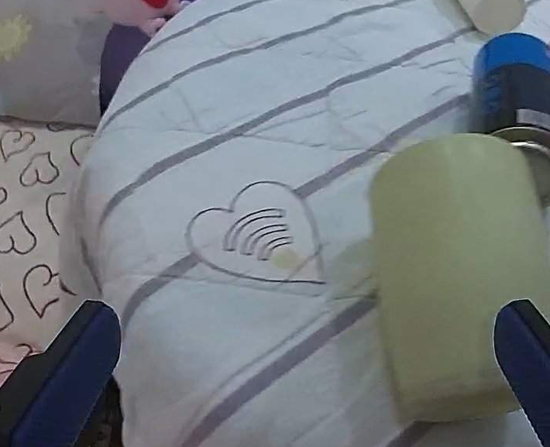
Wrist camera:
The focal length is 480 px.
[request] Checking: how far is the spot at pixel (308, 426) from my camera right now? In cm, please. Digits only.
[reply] 18.5
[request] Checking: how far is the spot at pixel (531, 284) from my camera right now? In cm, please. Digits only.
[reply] 15.4
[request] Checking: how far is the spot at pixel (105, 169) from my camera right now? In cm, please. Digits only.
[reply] 27.2
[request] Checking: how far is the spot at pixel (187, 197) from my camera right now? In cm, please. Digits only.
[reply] 25.1
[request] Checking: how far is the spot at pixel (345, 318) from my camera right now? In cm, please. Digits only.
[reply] 21.4
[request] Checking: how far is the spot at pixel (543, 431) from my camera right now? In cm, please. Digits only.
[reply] 8.2
